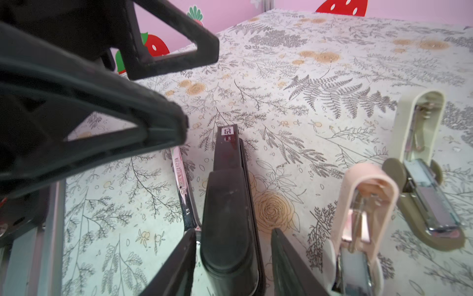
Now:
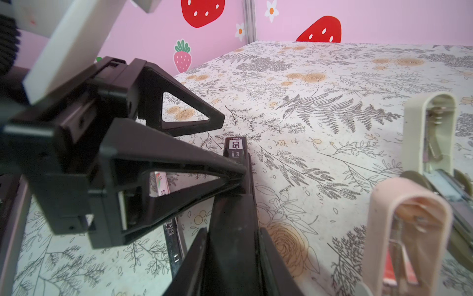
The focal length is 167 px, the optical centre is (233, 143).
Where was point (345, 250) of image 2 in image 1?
[323, 217]
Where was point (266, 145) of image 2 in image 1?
[269, 125]
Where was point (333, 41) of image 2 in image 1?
[357, 13]
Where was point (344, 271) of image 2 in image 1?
[319, 232]
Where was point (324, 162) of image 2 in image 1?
[320, 145]
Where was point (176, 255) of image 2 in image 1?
[187, 209]
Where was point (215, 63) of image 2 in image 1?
[228, 33]
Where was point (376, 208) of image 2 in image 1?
[345, 184]
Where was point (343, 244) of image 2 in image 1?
[322, 212]
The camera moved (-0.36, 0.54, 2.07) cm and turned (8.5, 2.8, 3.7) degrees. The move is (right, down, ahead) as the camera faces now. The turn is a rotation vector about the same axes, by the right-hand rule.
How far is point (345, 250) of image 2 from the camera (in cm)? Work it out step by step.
Same point in image 1: (323, 217)
Lens distortion: small, but non-square pixels can throw off triangulation
Depth ~ 11.9 cm
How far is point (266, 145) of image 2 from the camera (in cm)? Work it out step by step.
Same point in image 1: (269, 125)
Lens distortion: small
Corrected for the turn = (269, 125) rotated by (-8.5, -2.8, -3.7) degrees = (260, 148)
Parallax in x = 260 - 266 = -6 px, too small to triangulate
Depth ~ 21.4 cm
